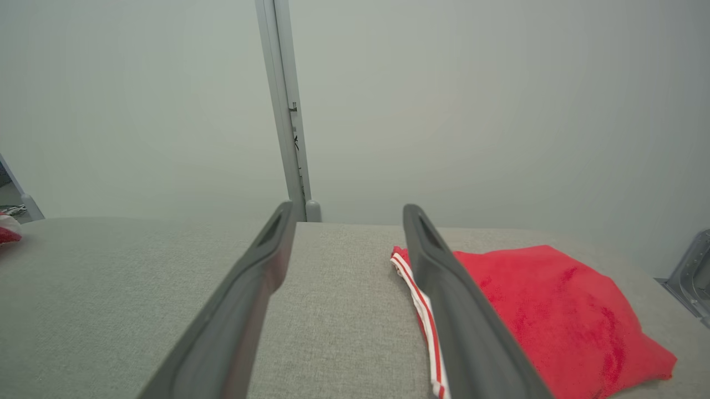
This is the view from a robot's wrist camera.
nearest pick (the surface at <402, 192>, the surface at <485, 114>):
the surface at <485, 114>
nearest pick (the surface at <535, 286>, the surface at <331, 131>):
the surface at <535, 286>
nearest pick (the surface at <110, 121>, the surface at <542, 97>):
the surface at <542, 97>
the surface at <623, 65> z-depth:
49.7 cm
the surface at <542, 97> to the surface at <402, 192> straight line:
36.0 cm
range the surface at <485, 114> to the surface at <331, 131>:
34.3 cm
